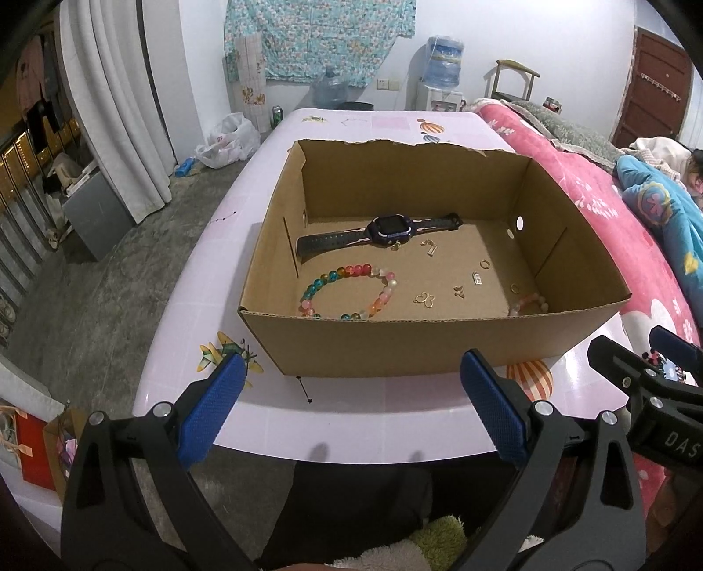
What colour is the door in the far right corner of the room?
The door is dark reddish-brown.
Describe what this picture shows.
An open cardboard box holding a watch, beaded bracelets and small pieces of jewellery sits on a table in a room with a bed beside it, with gripper jaws in the foreground.
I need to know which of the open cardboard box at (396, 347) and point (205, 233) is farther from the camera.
Point (205, 233).
